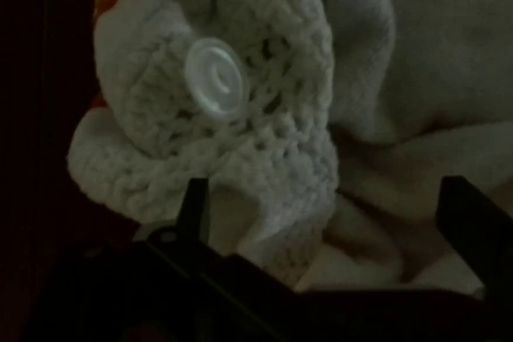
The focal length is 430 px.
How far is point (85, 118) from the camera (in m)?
0.190
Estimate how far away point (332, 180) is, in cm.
17.5
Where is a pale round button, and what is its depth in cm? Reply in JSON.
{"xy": [216, 78], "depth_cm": 16.1}
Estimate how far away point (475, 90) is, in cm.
19.2
